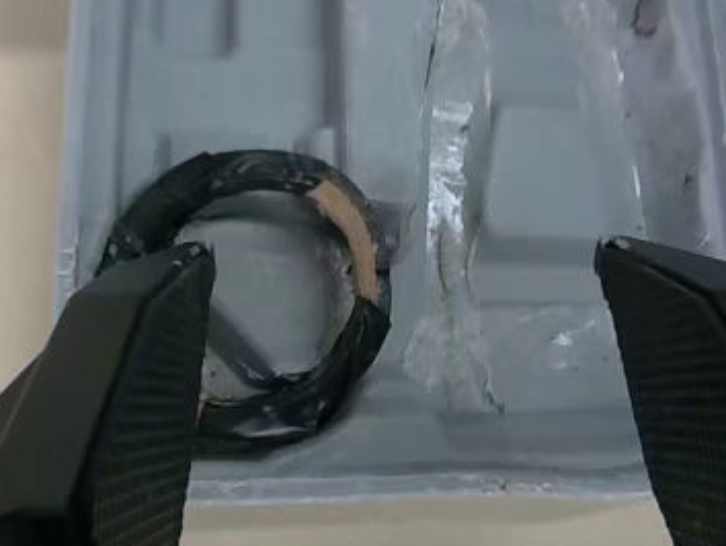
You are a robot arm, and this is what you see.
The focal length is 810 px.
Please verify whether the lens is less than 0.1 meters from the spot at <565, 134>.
No
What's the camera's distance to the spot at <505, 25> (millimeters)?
161 millimeters
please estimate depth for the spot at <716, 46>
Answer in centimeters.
16.3 centimeters
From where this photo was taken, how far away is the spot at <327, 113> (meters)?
0.141 meters
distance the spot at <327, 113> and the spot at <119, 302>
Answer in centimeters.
7.2 centimeters
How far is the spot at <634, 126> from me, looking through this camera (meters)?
0.165 meters
